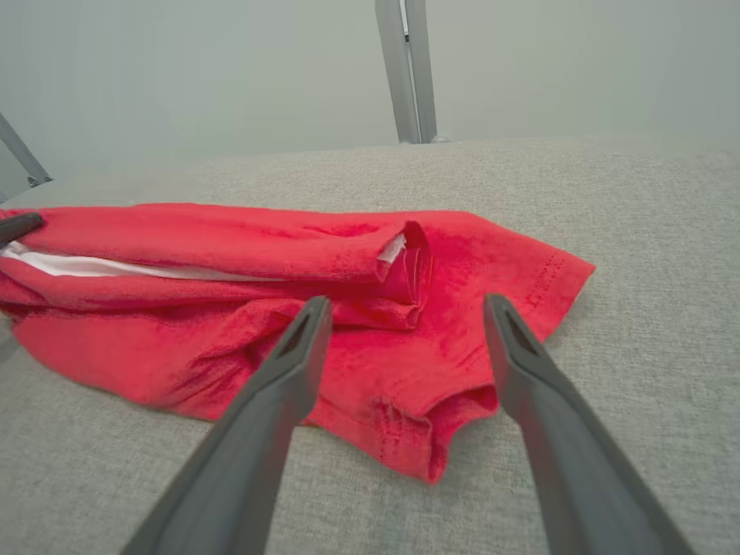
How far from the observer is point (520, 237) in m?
0.17

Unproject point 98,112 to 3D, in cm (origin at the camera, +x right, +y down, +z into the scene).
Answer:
(-59.3, -36.2, 84.8)

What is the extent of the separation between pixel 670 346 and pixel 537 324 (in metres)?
0.06

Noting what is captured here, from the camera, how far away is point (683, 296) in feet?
0.55

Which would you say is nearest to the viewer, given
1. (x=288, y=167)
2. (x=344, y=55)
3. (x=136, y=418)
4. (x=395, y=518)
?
(x=395, y=518)

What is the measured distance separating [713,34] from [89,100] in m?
1.13

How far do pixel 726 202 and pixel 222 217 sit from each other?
29.9 cm

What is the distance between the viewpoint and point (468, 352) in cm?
15.3

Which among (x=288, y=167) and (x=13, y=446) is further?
(x=288, y=167)

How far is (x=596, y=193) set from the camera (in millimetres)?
242

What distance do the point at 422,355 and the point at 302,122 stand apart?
67.6 cm

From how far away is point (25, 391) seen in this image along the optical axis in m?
0.22

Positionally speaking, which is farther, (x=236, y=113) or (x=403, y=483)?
(x=236, y=113)

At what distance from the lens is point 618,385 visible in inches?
5.73

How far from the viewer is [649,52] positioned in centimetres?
50.3

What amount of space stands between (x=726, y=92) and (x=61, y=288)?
795 mm

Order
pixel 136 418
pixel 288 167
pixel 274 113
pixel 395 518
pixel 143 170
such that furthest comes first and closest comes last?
pixel 274 113
pixel 143 170
pixel 288 167
pixel 136 418
pixel 395 518

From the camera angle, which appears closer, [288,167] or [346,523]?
[346,523]

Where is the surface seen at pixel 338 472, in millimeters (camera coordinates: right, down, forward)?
(-12, 75, 147)

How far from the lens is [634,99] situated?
547 millimetres

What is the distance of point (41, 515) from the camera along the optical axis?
0.539 ft

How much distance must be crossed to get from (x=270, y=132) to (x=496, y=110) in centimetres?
42.9

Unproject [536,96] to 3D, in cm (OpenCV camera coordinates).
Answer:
(26.6, -28.9, 58.7)
